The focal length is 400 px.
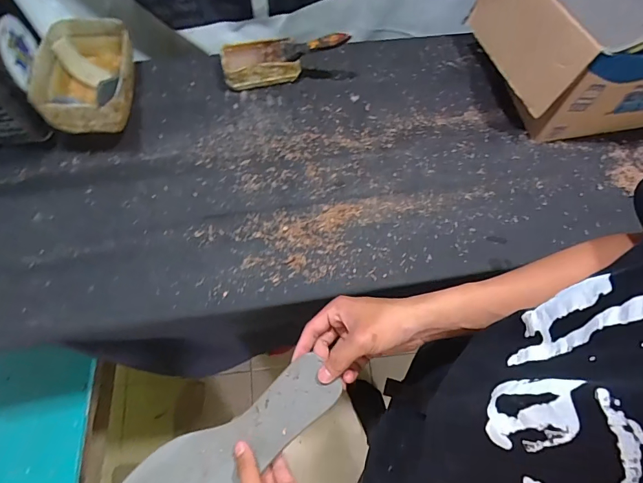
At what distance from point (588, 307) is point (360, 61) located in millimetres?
571

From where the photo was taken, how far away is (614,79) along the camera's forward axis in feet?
1.740

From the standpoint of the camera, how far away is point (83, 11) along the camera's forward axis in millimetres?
749

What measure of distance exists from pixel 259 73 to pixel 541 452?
23.88 inches

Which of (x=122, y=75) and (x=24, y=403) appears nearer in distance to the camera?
(x=122, y=75)

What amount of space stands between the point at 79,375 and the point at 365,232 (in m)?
0.591

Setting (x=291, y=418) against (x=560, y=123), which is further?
(x=560, y=123)

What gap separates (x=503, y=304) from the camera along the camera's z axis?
39.9 cm

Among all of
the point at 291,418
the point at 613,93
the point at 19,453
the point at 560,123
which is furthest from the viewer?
the point at 19,453

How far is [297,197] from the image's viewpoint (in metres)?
0.595

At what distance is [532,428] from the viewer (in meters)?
0.251

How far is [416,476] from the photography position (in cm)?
38.2

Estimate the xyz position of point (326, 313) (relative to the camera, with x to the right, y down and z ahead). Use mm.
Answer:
(5, 79, 440)

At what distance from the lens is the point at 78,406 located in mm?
709

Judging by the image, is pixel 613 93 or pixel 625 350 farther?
pixel 613 93

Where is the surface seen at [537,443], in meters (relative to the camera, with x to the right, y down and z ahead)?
(0.135, 0.126, 0.247)

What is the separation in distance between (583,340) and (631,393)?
7.4cm

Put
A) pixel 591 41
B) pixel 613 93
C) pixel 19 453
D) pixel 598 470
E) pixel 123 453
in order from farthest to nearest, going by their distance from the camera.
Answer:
1. pixel 123 453
2. pixel 19 453
3. pixel 613 93
4. pixel 591 41
5. pixel 598 470

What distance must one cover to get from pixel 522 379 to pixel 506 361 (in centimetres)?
4.5

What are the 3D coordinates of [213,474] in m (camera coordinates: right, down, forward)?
(-0.107, 0.231, 0.393)

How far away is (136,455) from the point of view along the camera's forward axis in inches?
47.37

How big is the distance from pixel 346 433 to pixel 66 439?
0.869 metres

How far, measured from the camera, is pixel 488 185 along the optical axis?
62.3cm
